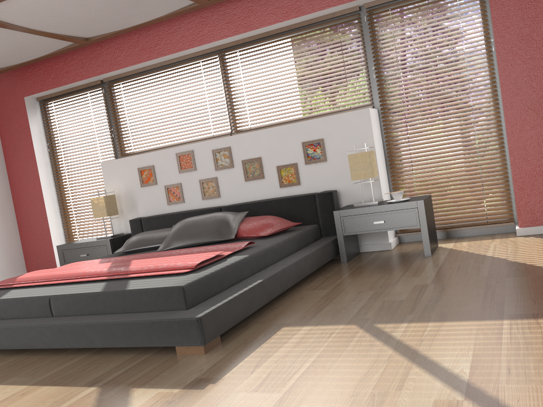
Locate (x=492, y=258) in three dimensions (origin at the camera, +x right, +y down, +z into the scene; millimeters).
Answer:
(1466, 368, 3623)

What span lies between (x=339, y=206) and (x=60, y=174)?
11.3ft

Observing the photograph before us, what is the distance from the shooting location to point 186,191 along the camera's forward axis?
5368 millimetres

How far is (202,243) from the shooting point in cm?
435

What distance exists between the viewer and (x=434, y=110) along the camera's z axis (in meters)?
4.62

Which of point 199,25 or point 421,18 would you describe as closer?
point 421,18

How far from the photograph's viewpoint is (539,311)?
2.41 meters

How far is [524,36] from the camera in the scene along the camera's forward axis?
13.5ft

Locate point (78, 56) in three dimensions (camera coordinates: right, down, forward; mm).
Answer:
(-2052, -1566, 5834)

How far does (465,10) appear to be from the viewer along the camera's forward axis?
4.49 meters

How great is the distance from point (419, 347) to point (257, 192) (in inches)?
119

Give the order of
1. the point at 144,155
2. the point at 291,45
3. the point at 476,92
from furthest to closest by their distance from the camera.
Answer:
the point at 144,155 > the point at 291,45 > the point at 476,92

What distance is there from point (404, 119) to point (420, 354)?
3.01 meters

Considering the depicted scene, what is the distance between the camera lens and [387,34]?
475 centimetres

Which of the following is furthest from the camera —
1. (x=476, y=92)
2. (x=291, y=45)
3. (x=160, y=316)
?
(x=291, y=45)

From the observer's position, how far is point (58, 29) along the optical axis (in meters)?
4.84

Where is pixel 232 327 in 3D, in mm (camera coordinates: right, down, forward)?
(-211, 678, 2961)

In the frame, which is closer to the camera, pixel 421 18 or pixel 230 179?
pixel 421 18

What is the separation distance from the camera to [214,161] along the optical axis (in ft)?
17.0

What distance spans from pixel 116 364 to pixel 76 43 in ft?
12.7

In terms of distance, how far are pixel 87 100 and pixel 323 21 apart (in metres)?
2.80

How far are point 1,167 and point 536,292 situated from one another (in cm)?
587
